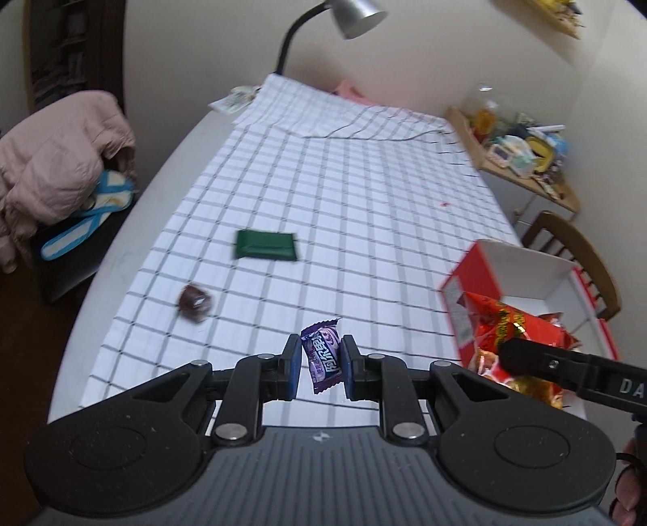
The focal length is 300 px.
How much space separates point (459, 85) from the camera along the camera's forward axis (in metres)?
0.903

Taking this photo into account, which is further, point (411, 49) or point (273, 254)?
point (411, 49)

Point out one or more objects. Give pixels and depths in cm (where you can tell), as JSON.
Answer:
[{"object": "brown wrapped sweet", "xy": [195, 302], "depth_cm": 31.3}, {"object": "red snack bag", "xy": [514, 331], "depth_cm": 15.3}, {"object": "checked tablecloth", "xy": [344, 194], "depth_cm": 55.1}, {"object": "pink jacket", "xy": [56, 161]}, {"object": "green packet", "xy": [265, 244], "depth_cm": 41.0}, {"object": "small purple candy", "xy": [323, 356], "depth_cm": 14.3}]

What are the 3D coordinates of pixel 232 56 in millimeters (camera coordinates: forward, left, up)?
(829, 307, 741)

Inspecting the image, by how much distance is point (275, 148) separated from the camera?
0.609m

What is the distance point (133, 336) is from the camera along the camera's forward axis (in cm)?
29.0

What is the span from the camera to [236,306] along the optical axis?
350 millimetres

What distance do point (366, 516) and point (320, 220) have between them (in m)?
0.465

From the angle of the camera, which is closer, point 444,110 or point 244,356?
point 244,356

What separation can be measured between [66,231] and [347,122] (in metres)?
0.904

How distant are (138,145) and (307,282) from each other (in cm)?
114.7

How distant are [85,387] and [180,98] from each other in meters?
1.078

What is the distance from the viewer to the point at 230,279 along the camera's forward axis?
372 mm

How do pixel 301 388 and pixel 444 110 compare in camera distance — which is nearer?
pixel 301 388

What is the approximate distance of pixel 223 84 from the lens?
90.6 cm

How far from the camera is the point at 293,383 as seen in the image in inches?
3.99

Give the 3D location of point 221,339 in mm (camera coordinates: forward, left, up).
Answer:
(319, 110, -77)

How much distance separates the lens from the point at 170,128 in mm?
1016
